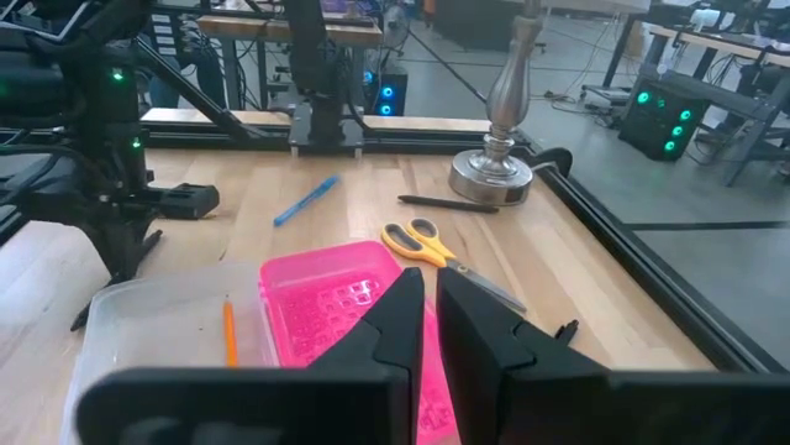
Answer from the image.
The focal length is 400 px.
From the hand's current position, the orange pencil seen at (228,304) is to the left.
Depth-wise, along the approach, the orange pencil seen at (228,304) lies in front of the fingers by 0.230 m.
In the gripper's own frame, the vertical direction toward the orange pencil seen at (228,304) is down.
